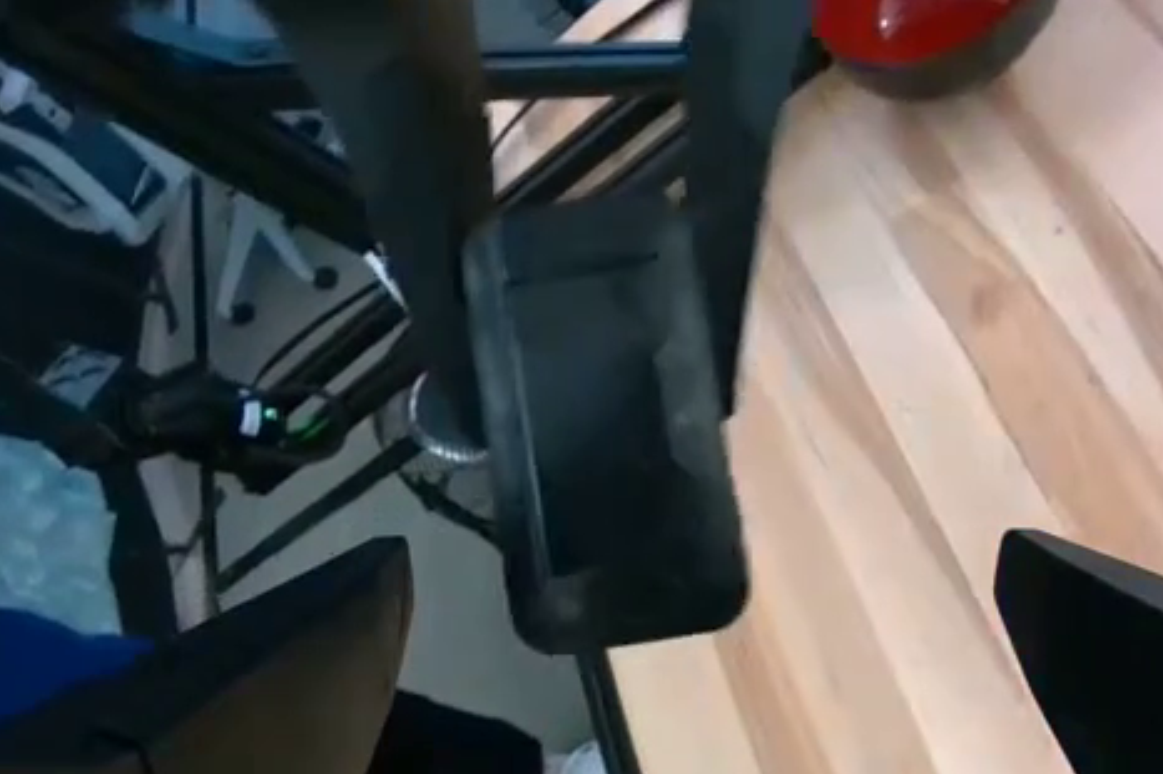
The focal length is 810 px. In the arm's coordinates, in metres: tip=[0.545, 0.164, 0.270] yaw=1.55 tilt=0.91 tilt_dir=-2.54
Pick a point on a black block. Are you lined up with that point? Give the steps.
Black block: pixel (601, 424)
Going straight down, the gripper lands at: (727, 579)
Gap right in the picture ≈ -0.004 m
Gap up in the picture ≈ 0.017 m
Picture right, in the arm's axes = (cos(yaw), sin(yaw)) = (cos(1.55), sin(1.55)) = (0.021, 1.000)
Picture up, in the arm's axes = (-sin(yaw), cos(yaw)) = (-1.000, 0.021)
Move = gap right * picture right + gap up * picture up = -0.004 * (0.021, 1.000) + 0.017 * (-1.000, 0.021) = (-0.017, -0.004) m
Goal = tip + move = (0.545, 0.164) + (-0.017, -0.004) = (0.528, 0.160) m
Length of the move = sqrt((-0.017)^2 + (-0.004)^2) = 0.017 m
Lined up (within 0.02 m)? 0.017 < 0.02, so yes
